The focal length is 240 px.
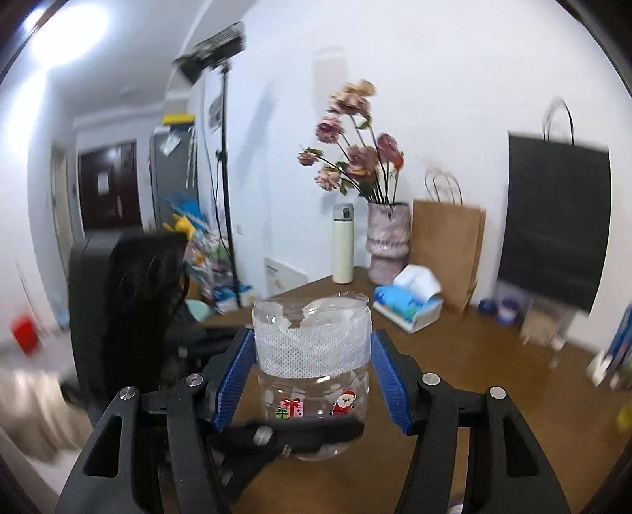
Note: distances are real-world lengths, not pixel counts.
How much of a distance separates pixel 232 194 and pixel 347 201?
1.091m

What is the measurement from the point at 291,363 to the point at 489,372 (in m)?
0.427

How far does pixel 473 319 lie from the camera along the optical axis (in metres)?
0.492

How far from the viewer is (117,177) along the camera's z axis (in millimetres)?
2689

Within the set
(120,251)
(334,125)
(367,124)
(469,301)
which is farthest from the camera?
(469,301)

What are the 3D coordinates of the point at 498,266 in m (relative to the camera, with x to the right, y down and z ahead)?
(0.479, -0.004, 0.491)

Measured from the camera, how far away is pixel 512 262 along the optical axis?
0.377 metres

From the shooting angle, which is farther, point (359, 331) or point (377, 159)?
point (377, 159)

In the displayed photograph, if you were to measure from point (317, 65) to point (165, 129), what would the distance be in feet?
6.831

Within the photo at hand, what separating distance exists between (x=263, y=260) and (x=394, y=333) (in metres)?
1.133

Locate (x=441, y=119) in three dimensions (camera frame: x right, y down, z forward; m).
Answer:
(0.346, -0.396, 0.494)

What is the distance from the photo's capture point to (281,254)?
131.0 centimetres

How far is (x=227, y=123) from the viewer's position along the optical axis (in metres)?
1.461

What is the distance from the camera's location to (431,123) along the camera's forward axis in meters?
0.521

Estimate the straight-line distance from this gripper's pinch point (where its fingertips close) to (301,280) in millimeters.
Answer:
1087

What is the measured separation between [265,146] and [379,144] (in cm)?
87.2

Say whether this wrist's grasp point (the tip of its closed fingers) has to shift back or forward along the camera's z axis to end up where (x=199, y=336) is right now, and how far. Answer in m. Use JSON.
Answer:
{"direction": "forward", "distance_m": 0.029}

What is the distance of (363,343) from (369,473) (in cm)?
23.0

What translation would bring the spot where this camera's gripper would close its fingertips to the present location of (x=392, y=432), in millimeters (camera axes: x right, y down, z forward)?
(105, 182, 127)

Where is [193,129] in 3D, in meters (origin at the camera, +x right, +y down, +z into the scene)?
(-1.297, -1.509, 2.119)

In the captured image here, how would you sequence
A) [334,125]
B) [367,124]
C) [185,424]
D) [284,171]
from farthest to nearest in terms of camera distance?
1. [284,171]
2. [334,125]
3. [367,124]
4. [185,424]

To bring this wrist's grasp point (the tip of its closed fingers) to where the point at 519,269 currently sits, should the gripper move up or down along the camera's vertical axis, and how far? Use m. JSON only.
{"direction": "up", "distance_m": 0.033}

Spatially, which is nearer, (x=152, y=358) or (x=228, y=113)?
(x=152, y=358)

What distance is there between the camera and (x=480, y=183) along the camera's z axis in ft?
1.562

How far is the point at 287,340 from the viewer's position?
9.9 cm

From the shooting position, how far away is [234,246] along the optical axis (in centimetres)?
182.3

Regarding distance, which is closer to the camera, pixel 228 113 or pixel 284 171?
pixel 284 171
